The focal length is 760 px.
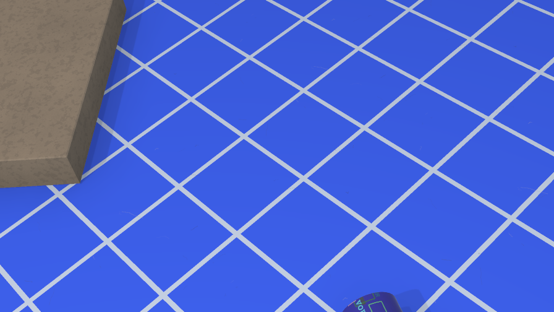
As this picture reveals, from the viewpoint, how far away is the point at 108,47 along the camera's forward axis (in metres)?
0.591

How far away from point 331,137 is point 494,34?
0.155 m

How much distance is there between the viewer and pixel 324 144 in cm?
51.2

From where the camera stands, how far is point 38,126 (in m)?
0.518

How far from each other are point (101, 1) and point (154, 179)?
18.0 centimetres

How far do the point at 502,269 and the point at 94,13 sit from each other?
1.202ft

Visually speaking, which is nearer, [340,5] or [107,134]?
[107,134]

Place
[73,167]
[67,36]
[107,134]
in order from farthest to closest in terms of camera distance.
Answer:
1. [67,36]
2. [107,134]
3. [73,167]

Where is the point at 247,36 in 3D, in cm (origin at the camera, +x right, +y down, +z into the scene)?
(-2.3, -9.4, 59.9)

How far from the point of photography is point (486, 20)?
575mm

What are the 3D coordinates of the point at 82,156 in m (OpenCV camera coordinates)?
(-0.135, 0.000, 0.523)

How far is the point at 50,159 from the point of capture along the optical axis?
1.632 feet

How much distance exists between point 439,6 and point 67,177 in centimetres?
31.1

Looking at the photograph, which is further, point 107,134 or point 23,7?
point 23,7

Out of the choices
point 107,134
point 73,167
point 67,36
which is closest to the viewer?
point 73,167

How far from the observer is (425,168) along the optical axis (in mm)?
487

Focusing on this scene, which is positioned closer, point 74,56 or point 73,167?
point 73,167

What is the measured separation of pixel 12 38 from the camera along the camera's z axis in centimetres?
59.0

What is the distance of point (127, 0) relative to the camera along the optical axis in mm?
653

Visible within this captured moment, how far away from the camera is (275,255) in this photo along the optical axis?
45.6cm

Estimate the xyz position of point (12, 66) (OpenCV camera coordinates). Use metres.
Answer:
(-0.198, -0.067, 0.566)

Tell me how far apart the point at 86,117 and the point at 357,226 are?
0.689 ft

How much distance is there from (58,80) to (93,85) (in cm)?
2.5
